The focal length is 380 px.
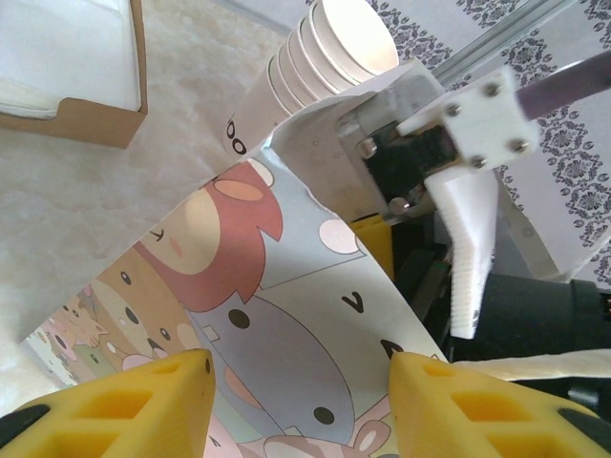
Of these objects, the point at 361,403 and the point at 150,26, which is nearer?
the point at 361,403

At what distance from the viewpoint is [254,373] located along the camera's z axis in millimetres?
112

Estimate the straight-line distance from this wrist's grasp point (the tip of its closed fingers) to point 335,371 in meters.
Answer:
0.012

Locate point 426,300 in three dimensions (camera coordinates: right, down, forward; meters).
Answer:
(0.042, 0.023, 0.125)

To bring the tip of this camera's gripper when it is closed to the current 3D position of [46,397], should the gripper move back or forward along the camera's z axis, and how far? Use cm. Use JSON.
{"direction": "back", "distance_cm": 2.7}

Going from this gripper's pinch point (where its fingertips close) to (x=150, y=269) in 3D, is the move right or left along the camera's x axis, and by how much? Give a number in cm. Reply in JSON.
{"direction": "left", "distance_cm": 4.8}

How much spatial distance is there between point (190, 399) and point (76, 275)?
0.258m

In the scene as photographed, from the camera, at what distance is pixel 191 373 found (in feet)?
0.253

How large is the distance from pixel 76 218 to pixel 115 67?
0.133m

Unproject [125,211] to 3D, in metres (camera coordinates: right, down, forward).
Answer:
(-0.152, -0.018, 0.328)

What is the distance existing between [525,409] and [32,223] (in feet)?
1.066

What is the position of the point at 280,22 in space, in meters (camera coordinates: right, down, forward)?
(-0.031, -0.340, 0.604)

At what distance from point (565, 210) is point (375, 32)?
518mm

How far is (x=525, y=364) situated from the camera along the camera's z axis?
108 mm

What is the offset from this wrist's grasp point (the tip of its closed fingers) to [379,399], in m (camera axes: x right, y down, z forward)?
(0.021, 0.010, 0.006)

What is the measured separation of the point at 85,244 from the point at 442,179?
289mm

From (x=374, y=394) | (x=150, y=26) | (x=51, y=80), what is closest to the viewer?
(x=374, y=394)

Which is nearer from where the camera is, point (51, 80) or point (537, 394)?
point (537, 394)

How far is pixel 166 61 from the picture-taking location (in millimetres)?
414

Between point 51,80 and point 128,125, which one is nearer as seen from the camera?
point 51,80

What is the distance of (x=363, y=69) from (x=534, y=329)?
238mm

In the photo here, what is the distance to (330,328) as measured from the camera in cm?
9.8

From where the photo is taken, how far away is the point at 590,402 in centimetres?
10.3

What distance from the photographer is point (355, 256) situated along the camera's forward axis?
0.090m

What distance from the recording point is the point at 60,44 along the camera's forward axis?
0.958ft

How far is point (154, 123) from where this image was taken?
0.378 meters

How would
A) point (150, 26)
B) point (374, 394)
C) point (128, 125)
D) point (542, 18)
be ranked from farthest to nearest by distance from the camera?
point (542, 18) → point (150, 26) → point (128, 125) → point (374, 394)
